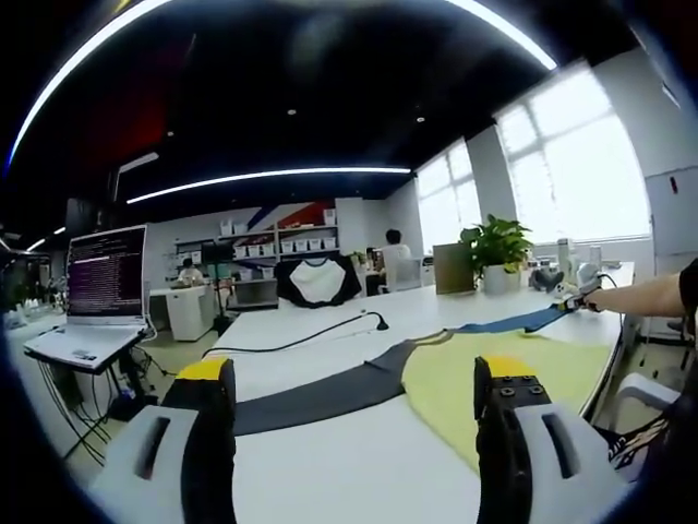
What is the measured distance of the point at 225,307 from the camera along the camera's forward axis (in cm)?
386.9

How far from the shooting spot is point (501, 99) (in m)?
1.916

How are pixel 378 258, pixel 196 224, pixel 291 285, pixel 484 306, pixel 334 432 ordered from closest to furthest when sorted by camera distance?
1. pixel 334 432
2. pixel 484 306
3. pixel 291 285
4. pixel 378 258
5. pixel 196 224

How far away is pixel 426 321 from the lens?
70.2 cm

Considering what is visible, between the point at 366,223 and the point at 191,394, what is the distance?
221.83 inches

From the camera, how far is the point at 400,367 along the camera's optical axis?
1.356 ft

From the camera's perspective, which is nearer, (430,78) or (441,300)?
(441,300)

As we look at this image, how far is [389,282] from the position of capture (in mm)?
2962

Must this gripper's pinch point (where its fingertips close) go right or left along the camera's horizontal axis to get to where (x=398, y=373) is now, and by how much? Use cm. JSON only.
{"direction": "right", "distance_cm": 8.0}

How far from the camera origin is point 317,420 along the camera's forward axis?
26.8cm

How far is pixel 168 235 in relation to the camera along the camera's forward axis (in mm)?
4405

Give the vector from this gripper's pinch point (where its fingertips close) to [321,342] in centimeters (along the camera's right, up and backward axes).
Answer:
(-10.0, -18.6, -49.4)

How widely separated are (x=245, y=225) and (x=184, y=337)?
124.86 inches

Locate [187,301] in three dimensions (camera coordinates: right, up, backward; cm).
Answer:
(-241.9, -60.7, -256.0)

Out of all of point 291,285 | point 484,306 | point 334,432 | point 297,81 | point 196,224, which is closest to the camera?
point 334,432

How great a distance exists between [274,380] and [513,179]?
10.035 ft

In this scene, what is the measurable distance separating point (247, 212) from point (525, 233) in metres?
5.538

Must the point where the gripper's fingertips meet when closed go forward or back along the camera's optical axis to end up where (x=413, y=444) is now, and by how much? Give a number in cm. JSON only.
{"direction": "forward", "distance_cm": 7.6}

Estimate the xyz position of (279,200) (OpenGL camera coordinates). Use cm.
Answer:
(-193.3, 146.0, -536.3)

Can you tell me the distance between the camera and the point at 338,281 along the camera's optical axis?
51.59 inches

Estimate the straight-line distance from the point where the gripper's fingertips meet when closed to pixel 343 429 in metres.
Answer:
0.217

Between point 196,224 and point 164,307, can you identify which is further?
point 196,224

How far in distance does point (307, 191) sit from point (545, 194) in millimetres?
4770

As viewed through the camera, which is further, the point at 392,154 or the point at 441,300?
the point at 392,154

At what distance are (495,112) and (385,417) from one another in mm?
3346

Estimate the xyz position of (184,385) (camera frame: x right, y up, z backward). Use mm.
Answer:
(-73, -54, -65)

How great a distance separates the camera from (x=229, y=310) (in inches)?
161.78
